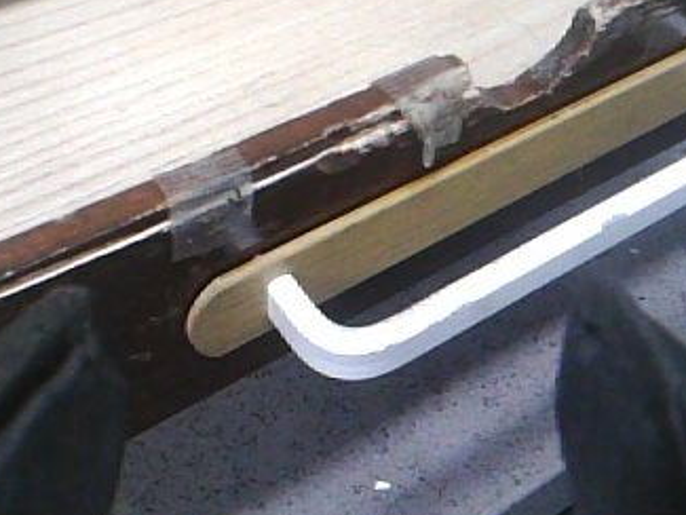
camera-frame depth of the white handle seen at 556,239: 261 millimetres
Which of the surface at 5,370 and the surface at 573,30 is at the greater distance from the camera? the surface at 573,30
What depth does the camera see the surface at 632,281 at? 440 millimetres
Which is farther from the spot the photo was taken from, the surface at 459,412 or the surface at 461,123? the surface at 459,412
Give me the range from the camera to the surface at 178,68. 346 millimetres
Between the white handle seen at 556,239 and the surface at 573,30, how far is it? 55 millimetres
